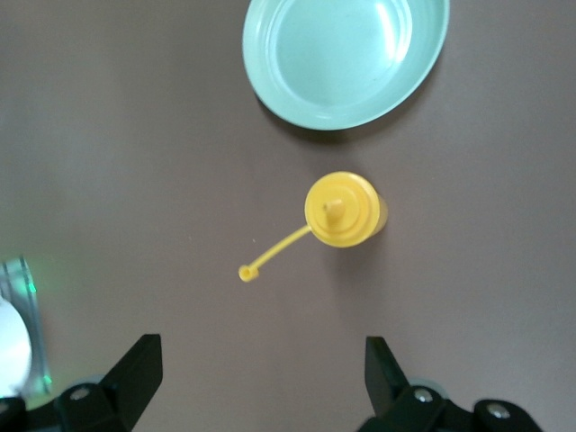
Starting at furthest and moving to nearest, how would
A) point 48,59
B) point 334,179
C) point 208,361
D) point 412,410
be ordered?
point 48,59, point 208,361, point 334,179, point 412,410

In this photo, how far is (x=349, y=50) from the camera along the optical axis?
13.83 inches

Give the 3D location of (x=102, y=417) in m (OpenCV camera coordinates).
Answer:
(-0.050, 0.053, 0.092)

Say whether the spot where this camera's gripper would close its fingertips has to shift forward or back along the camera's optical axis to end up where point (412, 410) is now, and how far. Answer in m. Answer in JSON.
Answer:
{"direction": "back", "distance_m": 0.067}

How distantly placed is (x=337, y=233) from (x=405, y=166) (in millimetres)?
165

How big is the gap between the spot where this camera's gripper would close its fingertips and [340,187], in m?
0.100

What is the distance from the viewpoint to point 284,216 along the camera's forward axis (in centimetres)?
37.7

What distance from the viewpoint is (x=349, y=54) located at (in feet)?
1.152

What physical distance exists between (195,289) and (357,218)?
27.2 cm

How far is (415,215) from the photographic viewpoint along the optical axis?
33.3 centimetres

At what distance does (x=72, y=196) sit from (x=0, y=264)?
178 millimetres

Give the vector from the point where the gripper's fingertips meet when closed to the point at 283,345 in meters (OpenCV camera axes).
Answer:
(0.003, 0.078, 0.212)

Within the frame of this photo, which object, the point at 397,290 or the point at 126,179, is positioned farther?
the point at 126,179

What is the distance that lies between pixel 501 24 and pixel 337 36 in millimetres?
150

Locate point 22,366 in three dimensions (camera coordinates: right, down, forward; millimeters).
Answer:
(-375, 209, 485)

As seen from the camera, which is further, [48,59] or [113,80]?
[48,59]

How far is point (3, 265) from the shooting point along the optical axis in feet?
1.714

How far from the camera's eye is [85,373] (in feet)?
1.536

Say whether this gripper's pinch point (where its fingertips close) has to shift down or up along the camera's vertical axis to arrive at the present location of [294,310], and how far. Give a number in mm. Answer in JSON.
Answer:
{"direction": "down", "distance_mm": 40}

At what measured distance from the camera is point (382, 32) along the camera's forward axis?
0.341 meters

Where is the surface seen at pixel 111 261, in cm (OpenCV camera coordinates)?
(-23.5, 5.8, 45.5)

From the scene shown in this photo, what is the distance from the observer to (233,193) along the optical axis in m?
0.397

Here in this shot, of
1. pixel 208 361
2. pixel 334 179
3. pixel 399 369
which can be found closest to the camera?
pixel 399 369

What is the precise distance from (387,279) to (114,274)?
1.127 feet

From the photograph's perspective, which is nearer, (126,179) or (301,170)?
(301,170)

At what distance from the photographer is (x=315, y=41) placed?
1.188 ft

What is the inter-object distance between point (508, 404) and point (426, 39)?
0.317 metres
